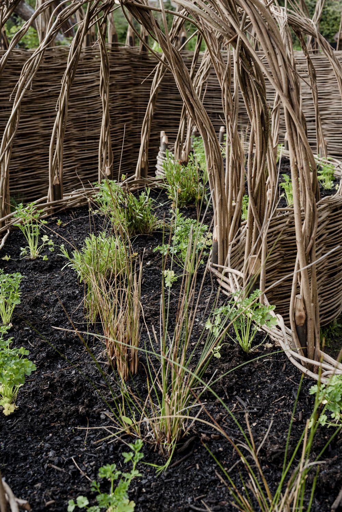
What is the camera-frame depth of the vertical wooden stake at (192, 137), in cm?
393.9
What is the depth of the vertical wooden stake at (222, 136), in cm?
367.0
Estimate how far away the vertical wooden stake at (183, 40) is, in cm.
436.9
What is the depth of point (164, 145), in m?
3.191
